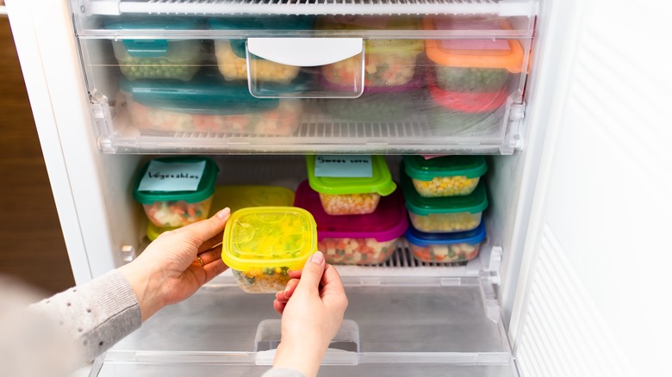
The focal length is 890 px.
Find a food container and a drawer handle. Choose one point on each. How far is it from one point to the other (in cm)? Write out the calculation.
Food container: at (206, 108), depth ≈ 91.1 cm
Drawer handle: at (305, 50), depth ≈ 85.6 cm
Offset across the image ≈ 11.5 cm
Depth offset = 91.1 − 85.6 = 5.5 cm
Distance = √(offset across the image² + depth offset²) = √(11.5² + 5.5²) = 12.7 cm
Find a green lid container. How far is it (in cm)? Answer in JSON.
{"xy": [353, 183], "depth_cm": 97.0}
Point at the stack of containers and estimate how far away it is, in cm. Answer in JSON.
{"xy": [469, 74], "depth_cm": 89.0}
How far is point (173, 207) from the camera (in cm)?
99.0
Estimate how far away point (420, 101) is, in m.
0.912
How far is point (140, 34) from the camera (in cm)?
84.7
